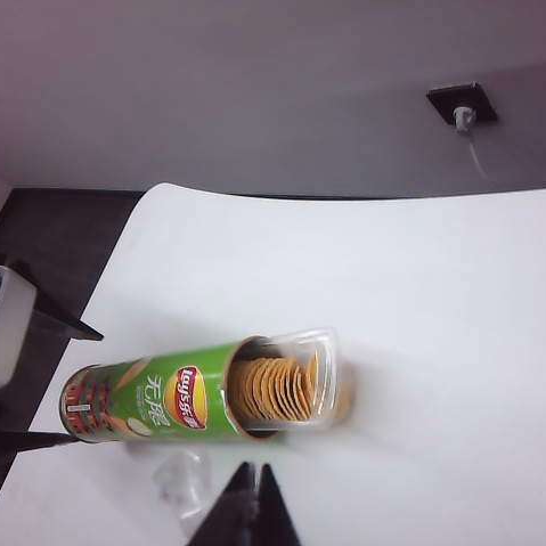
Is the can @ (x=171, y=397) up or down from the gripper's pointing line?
Down.
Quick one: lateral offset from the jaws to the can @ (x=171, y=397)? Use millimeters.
Left by 83 mm.
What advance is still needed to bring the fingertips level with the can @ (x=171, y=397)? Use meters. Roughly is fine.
Around 0.19 m.
